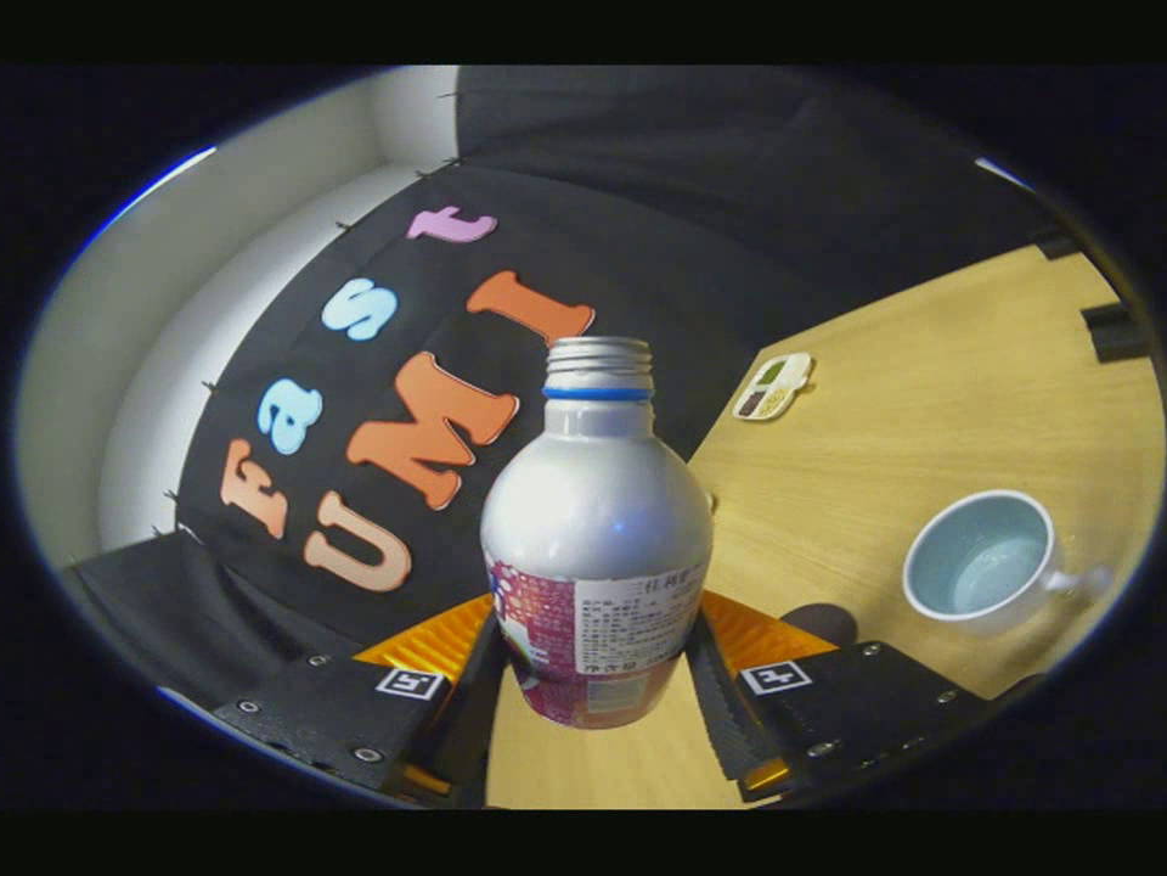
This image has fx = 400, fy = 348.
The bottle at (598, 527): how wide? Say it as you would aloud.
Fifty-eight millimetres
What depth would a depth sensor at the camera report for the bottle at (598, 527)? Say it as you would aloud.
Eighty-five millimetres
